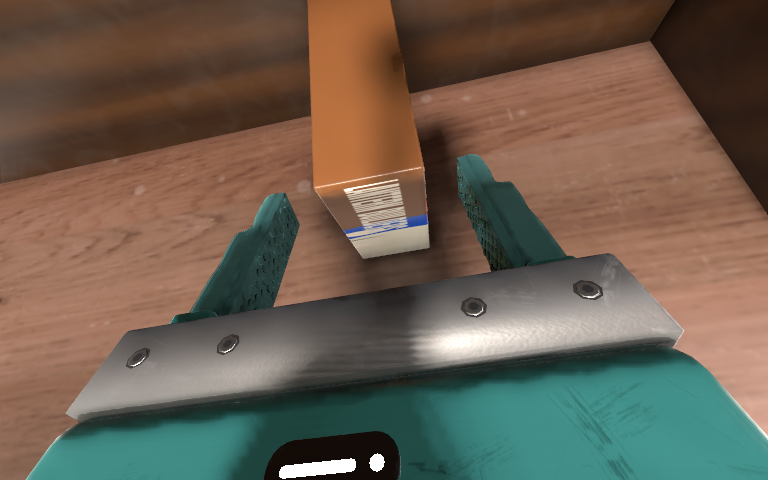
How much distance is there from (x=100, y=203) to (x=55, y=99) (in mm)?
91

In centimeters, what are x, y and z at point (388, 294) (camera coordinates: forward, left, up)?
(6.7, -0.1, -1.2)

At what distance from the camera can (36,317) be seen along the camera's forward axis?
0.845 ft

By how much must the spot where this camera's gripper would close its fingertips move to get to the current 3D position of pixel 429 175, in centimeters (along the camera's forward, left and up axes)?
(9.7, -4.1, 2.8)

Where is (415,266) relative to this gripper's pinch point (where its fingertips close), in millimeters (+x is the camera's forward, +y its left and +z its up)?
(71, -28, -41)

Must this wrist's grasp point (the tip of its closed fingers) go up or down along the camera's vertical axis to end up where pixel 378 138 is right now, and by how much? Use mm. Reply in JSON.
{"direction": "up", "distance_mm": 24}

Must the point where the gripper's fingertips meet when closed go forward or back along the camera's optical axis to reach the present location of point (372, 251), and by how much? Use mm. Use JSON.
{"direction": "forward", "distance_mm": 66}

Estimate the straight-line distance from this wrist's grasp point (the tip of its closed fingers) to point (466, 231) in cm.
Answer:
10.0

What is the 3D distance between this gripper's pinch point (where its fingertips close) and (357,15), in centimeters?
10.9

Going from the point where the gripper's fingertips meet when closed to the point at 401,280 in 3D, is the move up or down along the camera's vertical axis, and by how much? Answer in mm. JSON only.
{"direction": "down", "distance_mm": 51}

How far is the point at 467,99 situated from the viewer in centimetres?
27.0

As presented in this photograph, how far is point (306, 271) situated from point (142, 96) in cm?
19.5

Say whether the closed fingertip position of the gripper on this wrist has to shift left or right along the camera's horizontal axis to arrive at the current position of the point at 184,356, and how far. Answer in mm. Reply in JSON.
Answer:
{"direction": "left", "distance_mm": 36}

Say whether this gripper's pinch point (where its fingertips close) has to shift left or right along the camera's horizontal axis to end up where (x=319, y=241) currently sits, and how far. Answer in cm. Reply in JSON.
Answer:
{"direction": "left", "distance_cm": 4.4}

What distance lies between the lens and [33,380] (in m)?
0.24

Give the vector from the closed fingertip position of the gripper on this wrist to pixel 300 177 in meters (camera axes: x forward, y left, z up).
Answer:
(0.117, 0.066, 0.031)

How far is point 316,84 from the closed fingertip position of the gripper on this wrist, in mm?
67

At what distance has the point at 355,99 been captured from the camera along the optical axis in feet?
0.51

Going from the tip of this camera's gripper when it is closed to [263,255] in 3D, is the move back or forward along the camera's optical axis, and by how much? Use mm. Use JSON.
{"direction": "back", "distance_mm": 34}

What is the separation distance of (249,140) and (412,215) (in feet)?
0.66
